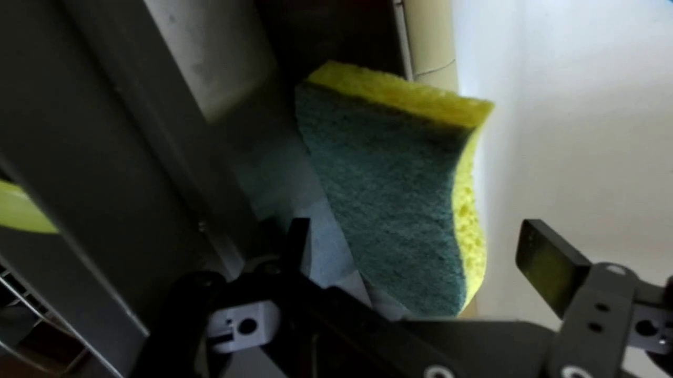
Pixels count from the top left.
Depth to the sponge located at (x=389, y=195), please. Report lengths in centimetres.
14.8 cm
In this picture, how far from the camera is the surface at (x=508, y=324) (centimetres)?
9.4 cm
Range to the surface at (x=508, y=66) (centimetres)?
28.7 cm
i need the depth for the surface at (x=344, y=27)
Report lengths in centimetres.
14.9 cm
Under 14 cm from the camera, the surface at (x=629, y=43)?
No
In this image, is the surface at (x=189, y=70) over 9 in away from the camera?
No
